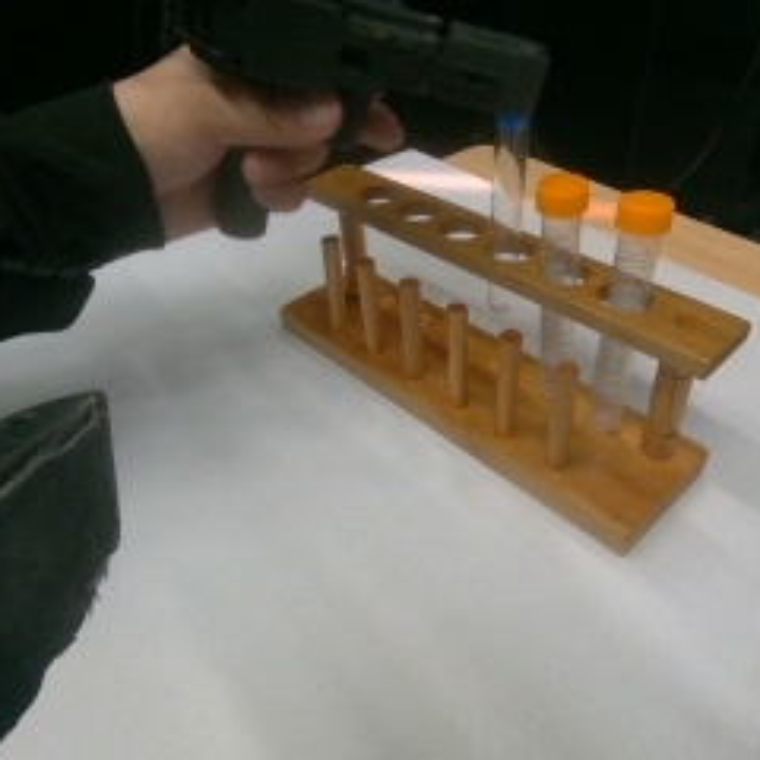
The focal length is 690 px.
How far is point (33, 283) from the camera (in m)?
0.291
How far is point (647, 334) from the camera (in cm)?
26.6
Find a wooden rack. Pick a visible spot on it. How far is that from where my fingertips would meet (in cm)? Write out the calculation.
Where the fingertips would meet: at (432, 431), depth ≈ 11.2 cm
Wooden rack: at (457, 372), depth ≈ 32.8 cm
Ahead = object depth − fingertip depth = 32.8 − 11.2 = 21.6 cm
Right of the fingertips ≈ 2.9 cm
Down from the fingertips ≈ -1.2 cm
Distance = √(ahead² + right² + down²) = √(21.6² + 2.9² + (-1.2)²) = 21.8 cm
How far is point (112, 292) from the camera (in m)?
0.475
